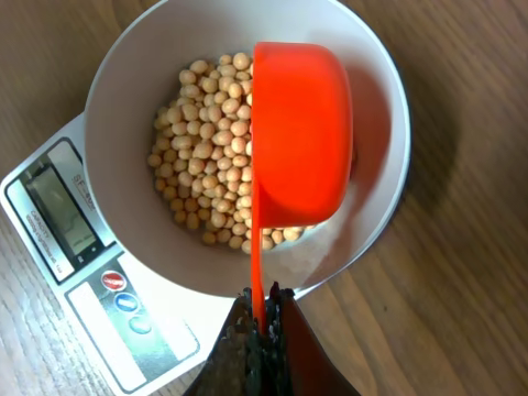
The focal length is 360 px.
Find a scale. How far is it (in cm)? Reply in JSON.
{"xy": [145, 322], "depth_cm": 19.6}
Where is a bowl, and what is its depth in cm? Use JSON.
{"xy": [185, 31], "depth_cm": 14.6}
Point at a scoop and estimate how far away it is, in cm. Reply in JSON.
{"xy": [303, 109], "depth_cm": 10.0}
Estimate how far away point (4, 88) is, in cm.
22.7
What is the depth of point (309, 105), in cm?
10.0
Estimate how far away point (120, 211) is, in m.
0.138
